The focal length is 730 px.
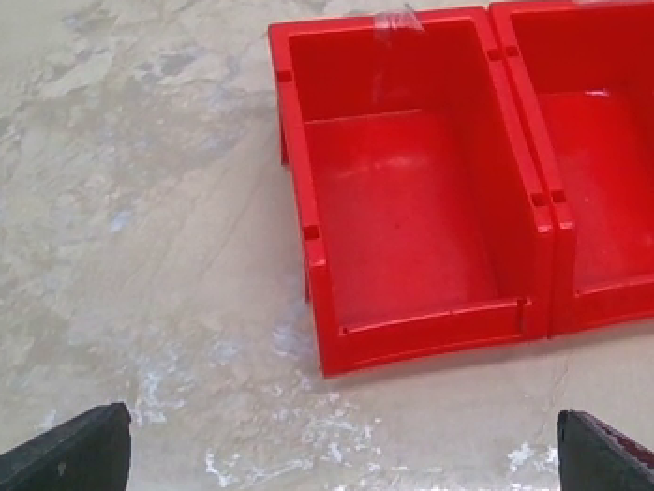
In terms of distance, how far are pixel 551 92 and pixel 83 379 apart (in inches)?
13.10

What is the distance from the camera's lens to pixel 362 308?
1.337 ft

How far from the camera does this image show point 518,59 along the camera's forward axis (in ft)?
1.27

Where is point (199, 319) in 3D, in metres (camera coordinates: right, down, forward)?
(-0.069, 0.041, 0.406)

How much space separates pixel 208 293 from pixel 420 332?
12.4 cm

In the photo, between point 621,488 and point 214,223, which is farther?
point 214,223

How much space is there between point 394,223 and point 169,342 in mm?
144

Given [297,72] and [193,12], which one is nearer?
[297,72]

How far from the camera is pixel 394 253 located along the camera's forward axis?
1.387ft

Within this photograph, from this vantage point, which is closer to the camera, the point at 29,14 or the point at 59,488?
the point at 59,488

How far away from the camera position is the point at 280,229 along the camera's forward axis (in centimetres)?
43.2

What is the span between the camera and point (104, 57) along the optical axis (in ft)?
1.59

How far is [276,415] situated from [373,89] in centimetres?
19.7

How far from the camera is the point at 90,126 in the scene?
0.46 m

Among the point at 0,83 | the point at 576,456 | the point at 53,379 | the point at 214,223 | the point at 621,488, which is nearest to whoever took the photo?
the point at 621,488

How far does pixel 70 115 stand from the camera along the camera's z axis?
0.46m

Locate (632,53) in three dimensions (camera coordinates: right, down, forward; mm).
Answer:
(187, -118, 444)

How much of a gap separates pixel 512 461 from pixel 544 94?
238 mm

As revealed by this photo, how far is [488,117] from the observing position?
1.303 feet

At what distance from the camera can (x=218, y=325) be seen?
0.41 metres

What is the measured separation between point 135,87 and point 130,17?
0.183 ft

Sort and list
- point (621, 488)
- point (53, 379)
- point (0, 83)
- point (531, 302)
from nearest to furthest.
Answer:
point (621, 488) < point (531, 302) < point (53, 379) < point (0, 83)

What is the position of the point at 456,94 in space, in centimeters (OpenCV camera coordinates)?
(7.9, -9.1, 44.8)
